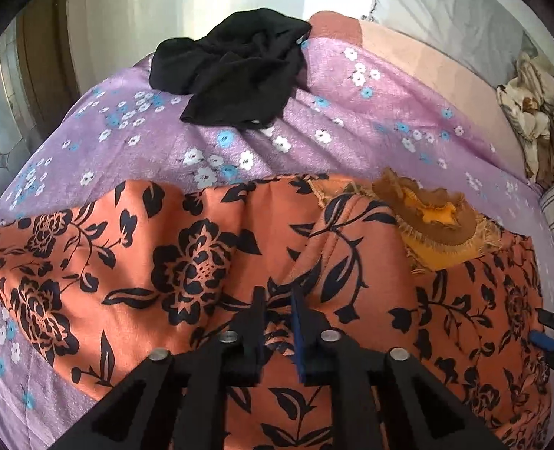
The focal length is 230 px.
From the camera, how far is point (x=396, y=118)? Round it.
33 centimeters
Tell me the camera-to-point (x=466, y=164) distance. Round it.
30 centimeters
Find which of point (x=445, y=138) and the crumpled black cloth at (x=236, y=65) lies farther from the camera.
point (x=445, y=138)
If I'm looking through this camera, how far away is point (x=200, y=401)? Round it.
5 centimeters
